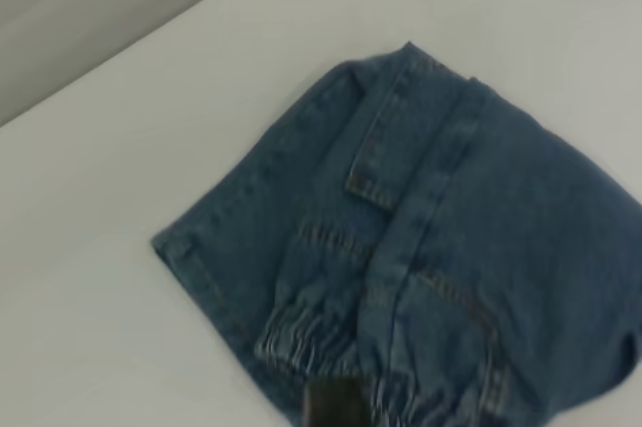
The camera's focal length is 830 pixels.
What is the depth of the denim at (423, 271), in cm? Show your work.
Actual span ~ 27.9 cm
Edge pixels: (279, 120), (558, 411)
Span in the image = sqrt((558 - 279)**2 + (411 - 120)**2) = 403 px
Depth = focal length * actual span / span in the image = 830 * 27.9 / 403 = 57.5 cm
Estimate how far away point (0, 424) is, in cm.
60.3
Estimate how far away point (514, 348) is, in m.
0.53
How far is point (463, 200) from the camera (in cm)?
57.3
